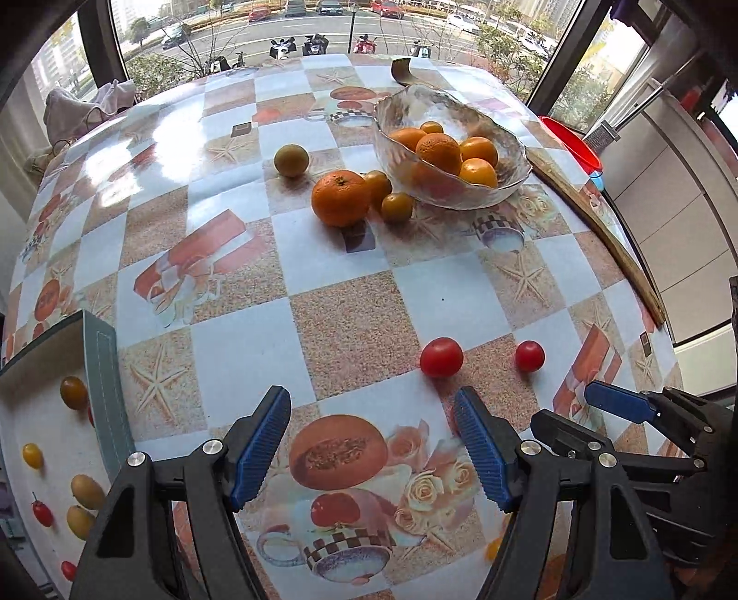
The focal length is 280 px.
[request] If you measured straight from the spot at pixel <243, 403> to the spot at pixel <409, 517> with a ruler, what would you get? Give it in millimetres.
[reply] Roughly 113 mm.
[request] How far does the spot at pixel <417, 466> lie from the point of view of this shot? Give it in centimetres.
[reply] About 14.1 cm from the camera.
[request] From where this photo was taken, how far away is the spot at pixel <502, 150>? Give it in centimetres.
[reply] I'd estimate 20.2 cm.
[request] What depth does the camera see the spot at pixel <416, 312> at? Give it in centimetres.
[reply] The camera is 17.2 cm from the spot at pixel <416, 312>.
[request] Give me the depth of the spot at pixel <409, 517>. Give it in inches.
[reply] Its depth is about 5.1 in.
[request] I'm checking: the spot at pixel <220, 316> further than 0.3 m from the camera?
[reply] No
